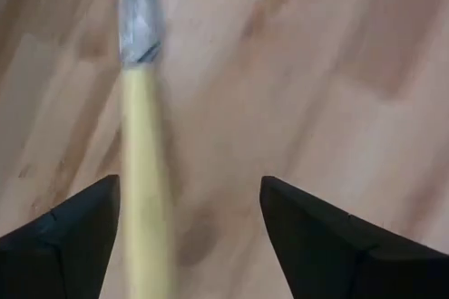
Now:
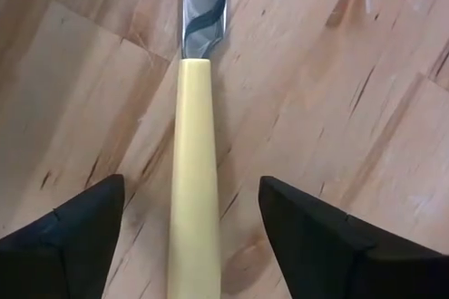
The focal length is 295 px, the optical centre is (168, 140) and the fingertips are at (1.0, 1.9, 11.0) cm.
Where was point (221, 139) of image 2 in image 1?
[166, 131]
